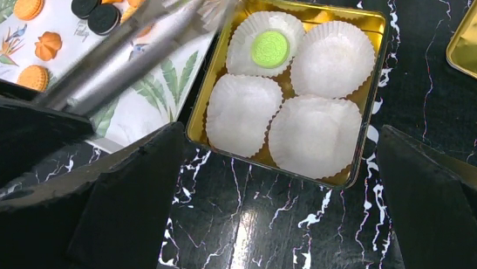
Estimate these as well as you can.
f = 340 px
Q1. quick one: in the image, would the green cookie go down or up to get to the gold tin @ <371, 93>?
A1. Down

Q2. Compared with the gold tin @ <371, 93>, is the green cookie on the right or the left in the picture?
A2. Left

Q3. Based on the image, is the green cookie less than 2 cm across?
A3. No

